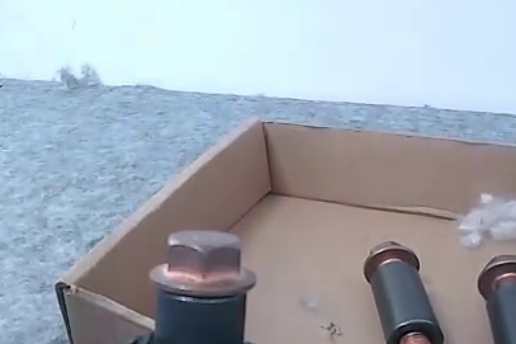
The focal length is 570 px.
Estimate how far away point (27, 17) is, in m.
0.52
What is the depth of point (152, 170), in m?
0.35
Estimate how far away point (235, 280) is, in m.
0.11
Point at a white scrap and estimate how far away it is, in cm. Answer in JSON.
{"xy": [503, 217], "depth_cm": 24.4}
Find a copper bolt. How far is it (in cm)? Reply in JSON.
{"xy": [203, 256], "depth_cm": 10.7}
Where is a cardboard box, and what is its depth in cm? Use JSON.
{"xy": [409, 176], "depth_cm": 26.8}
